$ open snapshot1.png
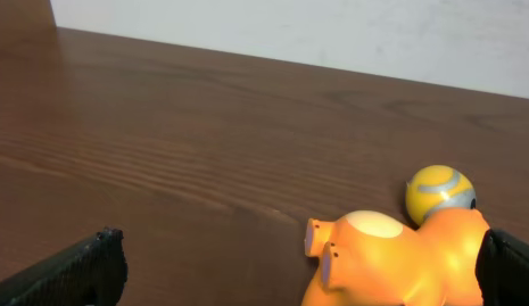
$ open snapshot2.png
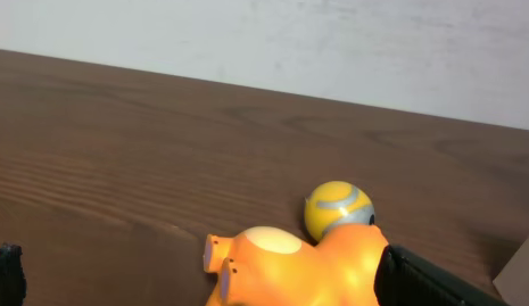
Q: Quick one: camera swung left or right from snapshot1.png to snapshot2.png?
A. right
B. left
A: A.
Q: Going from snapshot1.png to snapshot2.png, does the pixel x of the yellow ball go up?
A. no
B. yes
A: A.
